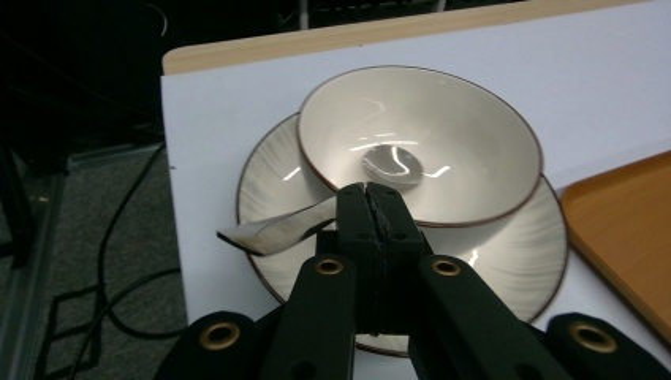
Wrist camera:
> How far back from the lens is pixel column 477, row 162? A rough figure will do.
19 centimetres.
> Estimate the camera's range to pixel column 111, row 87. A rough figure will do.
115 centimetres.
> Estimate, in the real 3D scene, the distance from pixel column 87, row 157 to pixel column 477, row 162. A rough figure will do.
136 centimetres.
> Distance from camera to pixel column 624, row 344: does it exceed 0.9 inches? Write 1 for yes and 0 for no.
1
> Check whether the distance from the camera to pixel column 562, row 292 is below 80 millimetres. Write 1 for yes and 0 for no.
0
